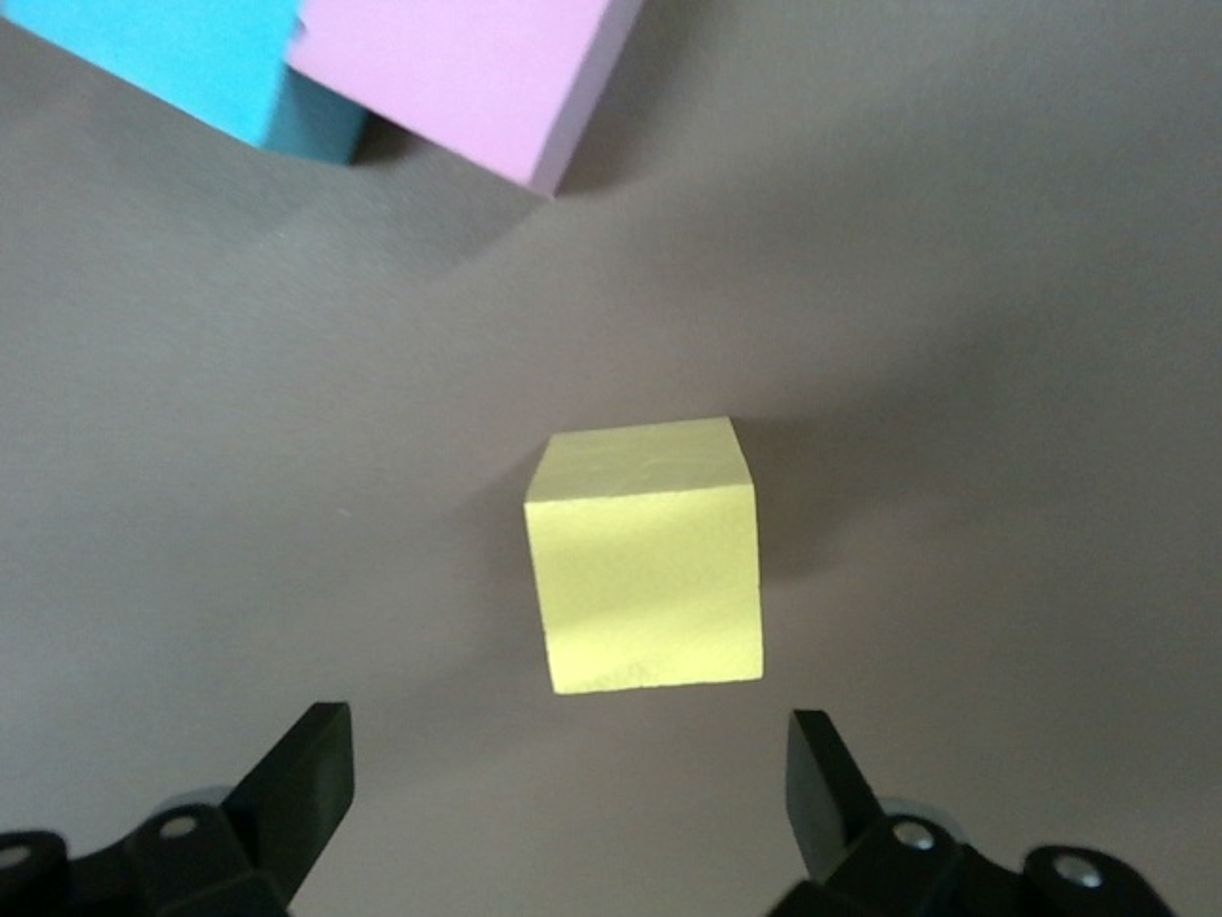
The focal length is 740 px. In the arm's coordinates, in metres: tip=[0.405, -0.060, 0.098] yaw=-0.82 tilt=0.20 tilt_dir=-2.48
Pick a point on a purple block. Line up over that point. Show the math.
Purple block: pixel (499, 81)
Spot straight below the gripper: (582, 650)
Offset right in the image ≈ -0.015 m
Offset up in the image ≈ 0.142 m
Image right, in the arm's axes = (cos(yaw), sin(yaw)) = (cos(-0.82), sin(-0.82)) = (0.682, -0.731)
Image up, in the arm's axes = (-sin(yaw), cos(yaw)) = (0.731, 0.682)
Move = offset right × image right + offset up × image up = -0.015 × (0.682, -0.731) + 0.142 × (0.731, 0.682) = (0.094, 0.108) m
New position = tip + move = (0.405, -0.060) + (0.094, 0.108) = (0.499, 0.048) m
Length of the move = √(0.094² + 0.108²) = 0.143 m
Lined up before moving (within 0.02 m)? 0.143 ≥ 0.02, so no
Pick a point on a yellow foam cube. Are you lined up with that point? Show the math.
Yellow foam cube: pixel (638, 511)
Spot straight below the gripper: (582, 650)
Offset right in the image ≈ 0.016 m
Offset up in the image ≈ 0.042 m
Image right, in the arm's axes = (cos(yaw), sin(yaw)) = (cos(-0.82), sin(-0.82)) = (0.682, -0.731)
Image up, in the arm's axes = (-sin(yaw), cos(yaw)) = (0.731, 0.682)
Move = offset right × image right + offset up × image up = 0.016 × (0.682, -0.731) + 0.042 × (0.731, 0.682) = (0.042, 0.017) m
New position = tip + move = (0.405, -0.060) + (0.042, 0.017) = (0.447, -0.043) m
Length of the move = √(0.042² + 0.017²) = 0.045 m
Lined up (within 0.02 m)? 0.045 ≥ 0.02, so no
